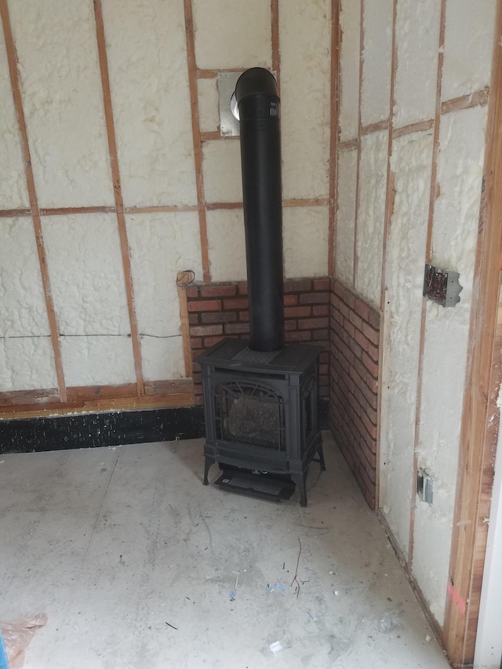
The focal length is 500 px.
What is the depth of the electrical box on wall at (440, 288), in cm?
175.9
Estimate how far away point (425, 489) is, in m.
2.012
